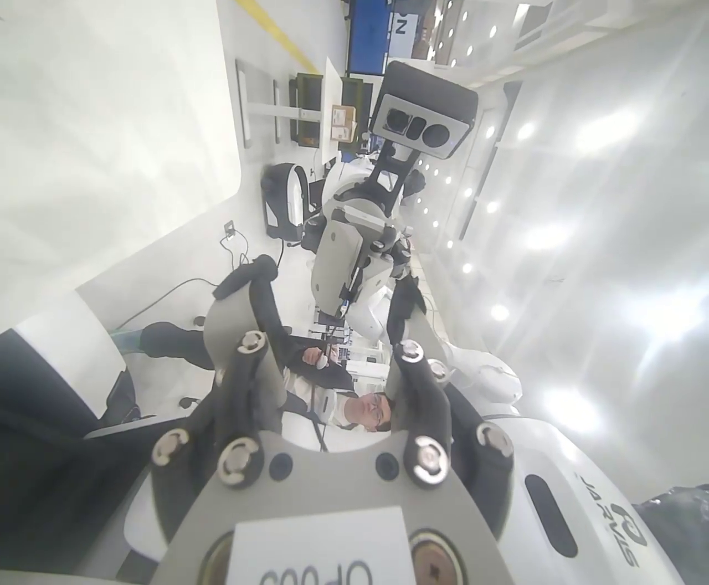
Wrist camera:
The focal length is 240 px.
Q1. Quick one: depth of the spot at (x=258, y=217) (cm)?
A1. Roughly 227.8 centimeters.

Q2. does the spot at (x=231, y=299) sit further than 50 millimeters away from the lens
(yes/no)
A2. yes

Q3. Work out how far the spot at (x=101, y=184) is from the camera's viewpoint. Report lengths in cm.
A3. 26.2 centimeters, roughly.

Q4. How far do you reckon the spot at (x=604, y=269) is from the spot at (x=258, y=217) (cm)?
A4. They're about 489.9 centimeters apart.

